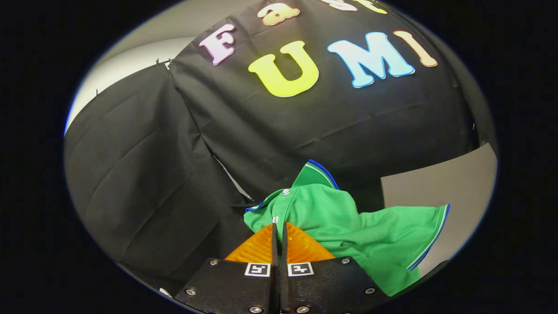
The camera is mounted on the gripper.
<question>Pixel 315,106 is how far from the camera? Round it.</question>
<answer>~27 inches.</answer>
<question>Pixel 296,231 is how far from the camera? Round it.</question>
<answer>~5 inches.</answer>
<question>Pixel 321,97 is how far from the camera? Round it.</question>
<answer>~26 inches.</answer>
<question>Pixel 335,147 is how far from the camera? Round it.</question>
<answer>~29 inches.</answer>
